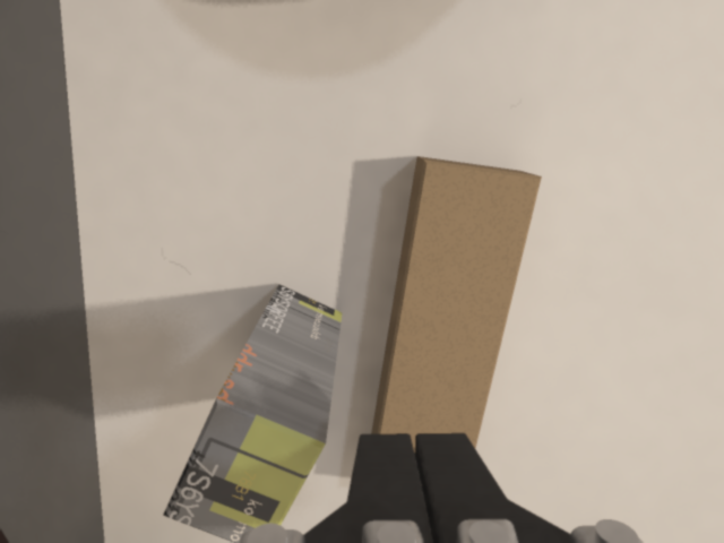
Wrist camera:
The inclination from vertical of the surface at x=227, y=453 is 90 deg.
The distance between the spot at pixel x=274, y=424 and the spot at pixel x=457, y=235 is 0.07 m.
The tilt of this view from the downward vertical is 17 deg.
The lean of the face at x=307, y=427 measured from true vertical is 0 deg.
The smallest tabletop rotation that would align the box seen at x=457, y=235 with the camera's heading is 6 deg.
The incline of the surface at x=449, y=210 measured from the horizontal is 0 deg.
